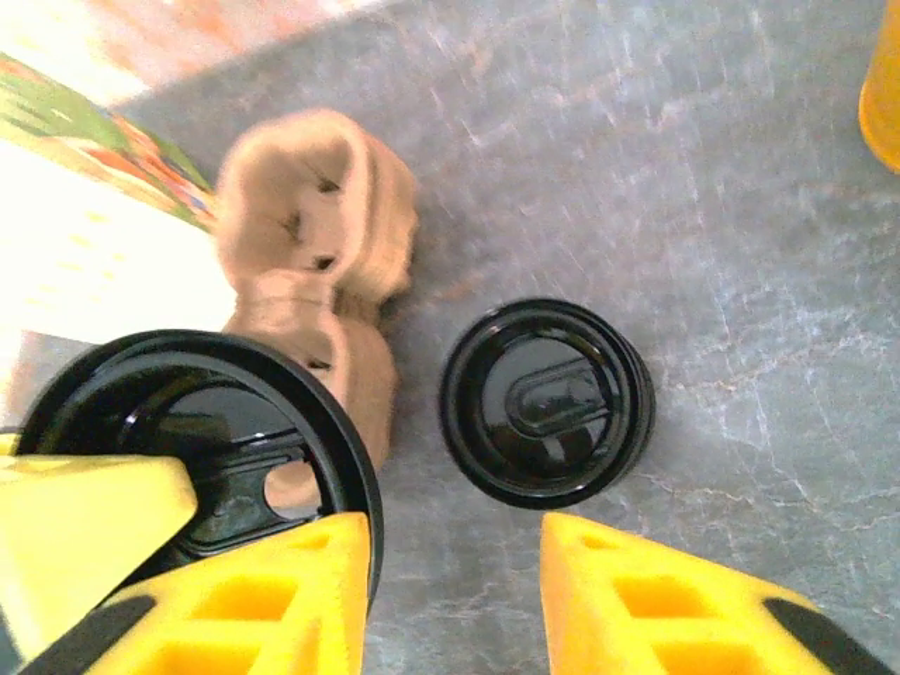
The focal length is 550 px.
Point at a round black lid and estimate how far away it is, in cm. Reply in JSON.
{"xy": [549, 404], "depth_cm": 24.8}
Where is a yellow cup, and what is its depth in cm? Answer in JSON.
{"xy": [879, 101], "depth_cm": 23.5}
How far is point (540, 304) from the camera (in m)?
0.239
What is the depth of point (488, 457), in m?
0.247
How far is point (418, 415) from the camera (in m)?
0.336
